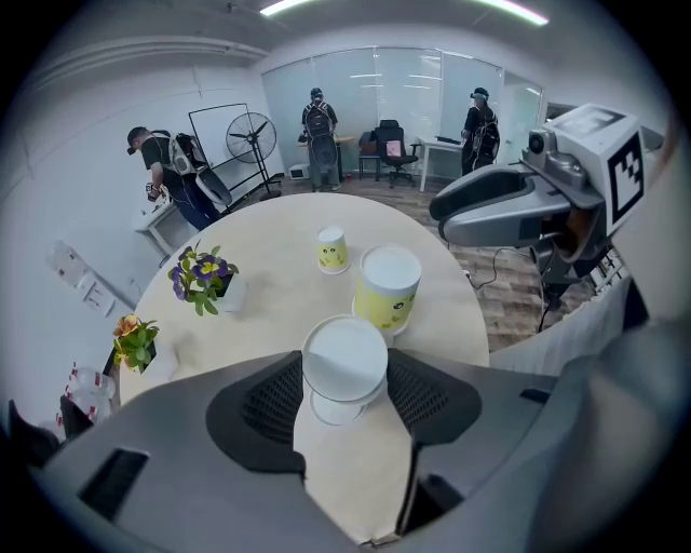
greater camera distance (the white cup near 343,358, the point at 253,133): the point at 253,133
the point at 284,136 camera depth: 265 cm
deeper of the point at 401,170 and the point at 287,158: the point at 287,158
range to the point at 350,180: 268 cm
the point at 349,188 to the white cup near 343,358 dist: 276 cm
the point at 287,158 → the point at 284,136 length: 46 cm
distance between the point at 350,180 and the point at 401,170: 93 cm
